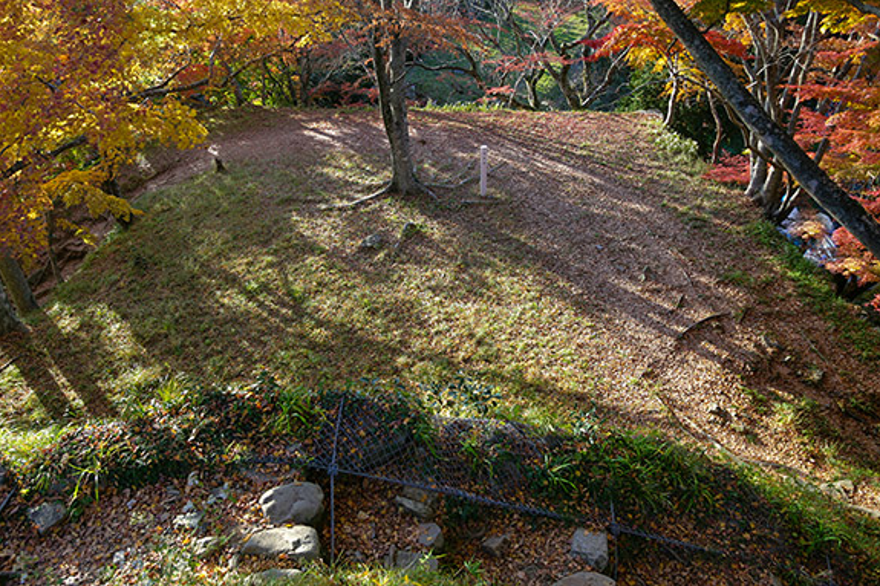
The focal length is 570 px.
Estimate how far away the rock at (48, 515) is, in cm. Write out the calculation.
Edges: (32, 524), (65, 505)
Physical size ≈ 25.8 cm
Size in pixels = √((65 - 32)² + (524 - 505)²) = 38 px
Distance from the camera = focal length · physical size / size in pixels = 570 · 25.8 / 38 = 387.0 cm
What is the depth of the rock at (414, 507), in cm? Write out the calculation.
Edges: (394, 501), (433, 514)
Physical size ≈ 29.5 cm
Size in pixels = √((433 - 394)² + (514 - 501)²) = 41 px
Distance from the camera = focal length · physical size / size in pixels = 570 · 29.5 / 41 = 410.1 cm
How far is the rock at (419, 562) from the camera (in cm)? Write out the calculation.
Edges: (394, 560), (438, 561)
Physical size ≈ 28.4 cm
Size in pixels = √((438 - 394)² + (561 - 560)²) = 44 px
Distance from the camera = focal length · physical size / size in pixels = 570 · 28.4 / 44 = 367.9 cm
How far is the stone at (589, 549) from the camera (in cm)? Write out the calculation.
Edges: (595, 530), (595, 570)
Physical size ≈ 27.7 cm
Size in pixels = 570 - 530 = 40 px
Distance from the camera = focal length · physical size / size in pixels = 570 · 27.7 / 40 = 394.7 cm
